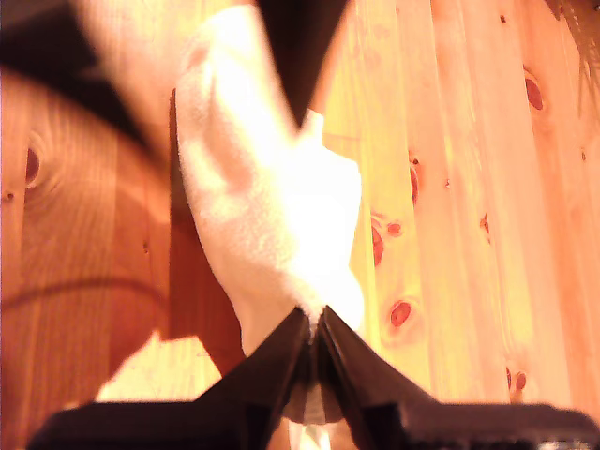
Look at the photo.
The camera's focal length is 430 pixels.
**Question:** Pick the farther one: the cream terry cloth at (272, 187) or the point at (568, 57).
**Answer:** The point at (568, 57)

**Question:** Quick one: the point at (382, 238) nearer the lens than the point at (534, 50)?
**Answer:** Yep

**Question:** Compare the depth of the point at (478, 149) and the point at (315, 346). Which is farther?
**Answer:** The point at (478, 149)

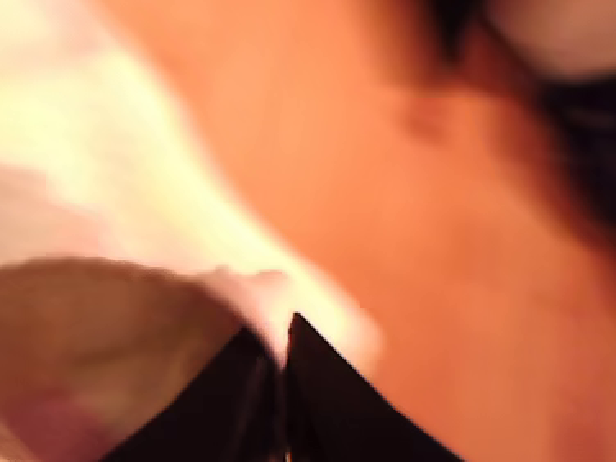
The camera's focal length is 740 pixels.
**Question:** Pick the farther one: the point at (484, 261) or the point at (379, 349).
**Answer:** The point at (484, 261)

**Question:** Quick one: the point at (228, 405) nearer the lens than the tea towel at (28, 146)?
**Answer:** Yep

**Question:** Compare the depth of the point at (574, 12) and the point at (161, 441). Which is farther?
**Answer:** The point at (574, 12)

